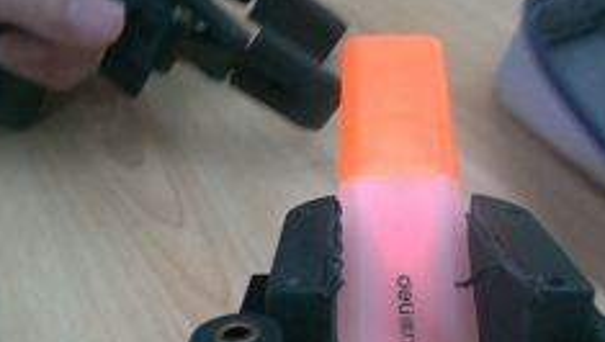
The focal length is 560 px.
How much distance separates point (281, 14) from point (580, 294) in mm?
207

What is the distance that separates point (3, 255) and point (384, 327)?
17.2 centimetres

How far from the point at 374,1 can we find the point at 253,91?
0.130 metres

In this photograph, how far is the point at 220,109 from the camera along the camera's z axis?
25.4 centimetres

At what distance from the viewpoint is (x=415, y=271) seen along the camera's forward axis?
0.297 feet

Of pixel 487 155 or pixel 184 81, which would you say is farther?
pixel 184 81

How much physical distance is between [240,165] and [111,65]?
2.31 inches

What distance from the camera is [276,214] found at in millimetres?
207

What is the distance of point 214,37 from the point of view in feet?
0.617

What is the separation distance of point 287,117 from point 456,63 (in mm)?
97

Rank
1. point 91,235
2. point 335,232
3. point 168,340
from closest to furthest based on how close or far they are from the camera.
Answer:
point 335,232 < point 168,340 < point 91,235

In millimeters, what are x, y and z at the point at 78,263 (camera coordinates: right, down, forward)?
(-78, 33, 203)

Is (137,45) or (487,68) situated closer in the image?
(137,45)

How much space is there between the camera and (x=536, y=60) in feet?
0.620

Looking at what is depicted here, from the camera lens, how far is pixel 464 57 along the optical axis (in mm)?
261

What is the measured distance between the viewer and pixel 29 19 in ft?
0.595

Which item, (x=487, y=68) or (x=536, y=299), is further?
(x=487, y=68)

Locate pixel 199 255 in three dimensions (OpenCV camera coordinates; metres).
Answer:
(-0.035, 0.030, 0.199)

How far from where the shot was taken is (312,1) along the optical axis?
0.825 ft

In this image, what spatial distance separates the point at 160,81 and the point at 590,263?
0.202 m

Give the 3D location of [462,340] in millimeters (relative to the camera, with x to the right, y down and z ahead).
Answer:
(25, 27, 84)

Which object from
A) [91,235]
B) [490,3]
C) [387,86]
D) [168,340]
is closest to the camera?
[387,86]

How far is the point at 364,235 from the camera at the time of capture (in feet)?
0.312
